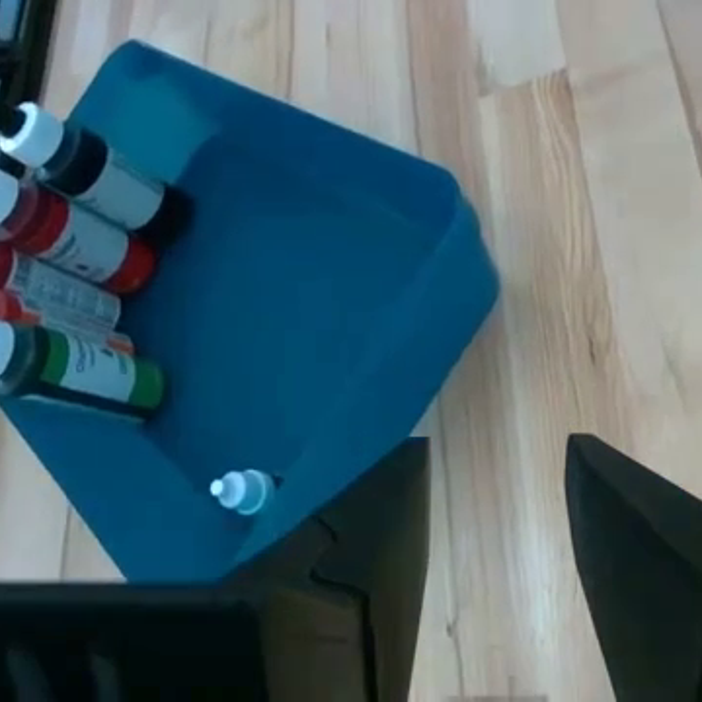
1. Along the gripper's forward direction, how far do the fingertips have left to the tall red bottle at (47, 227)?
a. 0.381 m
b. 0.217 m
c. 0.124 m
b. 0.217 m
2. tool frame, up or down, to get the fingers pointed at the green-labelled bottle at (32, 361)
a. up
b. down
b. down
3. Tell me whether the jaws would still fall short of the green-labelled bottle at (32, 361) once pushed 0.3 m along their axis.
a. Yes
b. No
b. No
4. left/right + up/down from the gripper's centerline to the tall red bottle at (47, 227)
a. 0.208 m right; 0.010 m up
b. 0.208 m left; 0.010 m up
b. 0.208 m left; 0.010 m up
